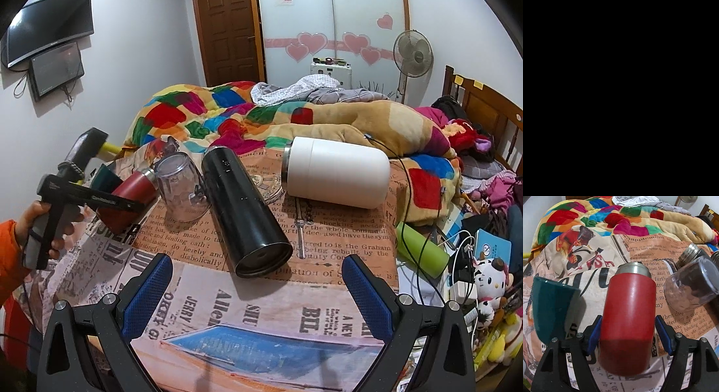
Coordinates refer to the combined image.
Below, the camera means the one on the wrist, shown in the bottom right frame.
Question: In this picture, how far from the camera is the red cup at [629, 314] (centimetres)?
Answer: The z-distance from the camera to the red cup at [629, 314] is 7.8 centimetres.

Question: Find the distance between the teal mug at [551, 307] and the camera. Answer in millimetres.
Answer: The teal mug at [551, 307] appears at a camera distance of 76 millimetres.

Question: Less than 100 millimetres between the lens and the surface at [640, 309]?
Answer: Yes.

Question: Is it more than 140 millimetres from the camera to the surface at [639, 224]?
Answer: Yes.

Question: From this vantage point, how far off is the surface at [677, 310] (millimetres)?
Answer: The distance between the lens and the surface at [677, 310] is 132 millimetres.

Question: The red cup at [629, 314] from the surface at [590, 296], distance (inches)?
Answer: The distance separating the red cup at [629, 314] and the surface at [590, 296] is roughly 3.5 inches.

